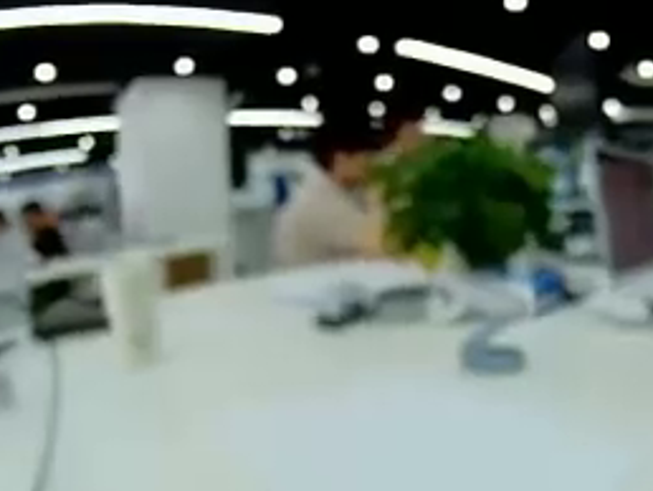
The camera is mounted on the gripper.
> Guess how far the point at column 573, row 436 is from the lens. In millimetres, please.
362 mm
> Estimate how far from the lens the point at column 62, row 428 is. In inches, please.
19.1 in
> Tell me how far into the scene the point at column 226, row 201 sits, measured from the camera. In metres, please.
6.177 m
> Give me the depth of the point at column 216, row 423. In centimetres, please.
47.1 cm
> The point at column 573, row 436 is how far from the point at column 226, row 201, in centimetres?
600.6 cm
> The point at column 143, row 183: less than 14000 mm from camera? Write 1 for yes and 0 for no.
1
